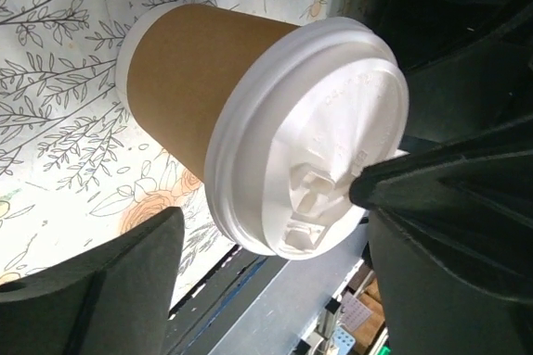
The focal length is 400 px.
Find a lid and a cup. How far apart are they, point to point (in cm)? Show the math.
Lid: pixel (312, 119), depth ≈ 12.0 cm
Cup: pixel (266, 97), depth ≈ 11.4 cm
Difference in the image plane ≈ 1.5 cm
Depth difference = 12.0 − 11.4 = 0.6 cm
Straight-line distance = √(difference in the image plane² + depth difference²) = √(1.5² + 0.6²) = 1.6 cm
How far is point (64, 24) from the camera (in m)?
0.15
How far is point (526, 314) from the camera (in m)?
0.06
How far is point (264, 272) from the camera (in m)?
0.43
